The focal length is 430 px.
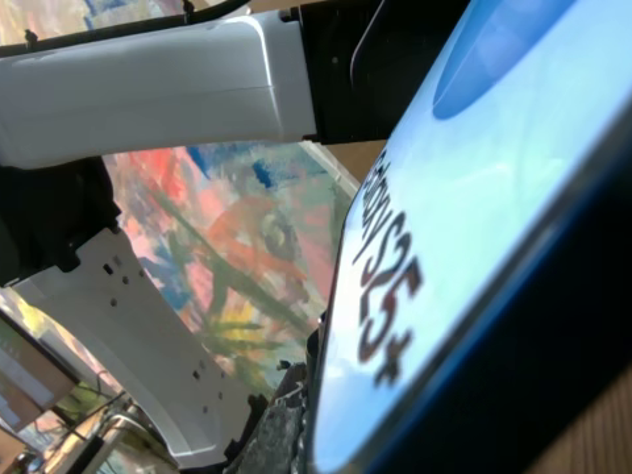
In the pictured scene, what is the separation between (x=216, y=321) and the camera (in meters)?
1.334

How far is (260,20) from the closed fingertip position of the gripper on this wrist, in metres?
0.152

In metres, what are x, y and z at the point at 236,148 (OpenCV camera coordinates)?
(-0.171, -0.192, 0.925)

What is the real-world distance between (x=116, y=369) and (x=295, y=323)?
900mm

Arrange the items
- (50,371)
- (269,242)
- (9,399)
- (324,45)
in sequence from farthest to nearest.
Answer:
(9,399), (50,371), (269,242), (324,45)

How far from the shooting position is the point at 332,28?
170 mm

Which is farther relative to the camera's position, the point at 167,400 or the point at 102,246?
the point at 167,400

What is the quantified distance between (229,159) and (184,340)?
0.664m

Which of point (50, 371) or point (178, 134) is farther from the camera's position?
point (50, 371)

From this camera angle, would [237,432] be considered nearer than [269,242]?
Yes

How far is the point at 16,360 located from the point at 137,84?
2.026 m

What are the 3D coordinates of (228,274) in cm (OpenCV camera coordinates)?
(-23.9, 10.3, 117.7)

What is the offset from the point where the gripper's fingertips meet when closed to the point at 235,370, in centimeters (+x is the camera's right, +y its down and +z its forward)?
(-27.3, 41.6, 135.0)

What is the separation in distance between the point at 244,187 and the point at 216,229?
0.171 metres

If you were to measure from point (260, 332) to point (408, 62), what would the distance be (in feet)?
3.891

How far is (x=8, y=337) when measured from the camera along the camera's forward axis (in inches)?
66.61

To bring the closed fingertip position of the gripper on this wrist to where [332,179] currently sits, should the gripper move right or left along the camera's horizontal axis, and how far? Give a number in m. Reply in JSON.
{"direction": "right", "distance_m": 0.033}

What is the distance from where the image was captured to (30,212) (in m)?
0.252

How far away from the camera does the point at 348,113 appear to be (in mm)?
180

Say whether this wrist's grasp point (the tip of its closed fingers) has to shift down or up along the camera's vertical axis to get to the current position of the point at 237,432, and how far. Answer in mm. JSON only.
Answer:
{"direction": "down", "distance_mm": 127}

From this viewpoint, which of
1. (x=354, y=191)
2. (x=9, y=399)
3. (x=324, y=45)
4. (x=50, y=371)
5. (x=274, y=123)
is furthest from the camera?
(x=9, y=399)

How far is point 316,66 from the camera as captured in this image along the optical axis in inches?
6.96

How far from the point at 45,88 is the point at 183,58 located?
76mm

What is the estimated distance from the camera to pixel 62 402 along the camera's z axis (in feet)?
6.088

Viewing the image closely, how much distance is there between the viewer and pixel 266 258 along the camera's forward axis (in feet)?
3.572

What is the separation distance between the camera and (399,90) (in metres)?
0.165

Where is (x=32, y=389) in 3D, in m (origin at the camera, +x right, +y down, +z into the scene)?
(-1.222, 0.656, 1.852)
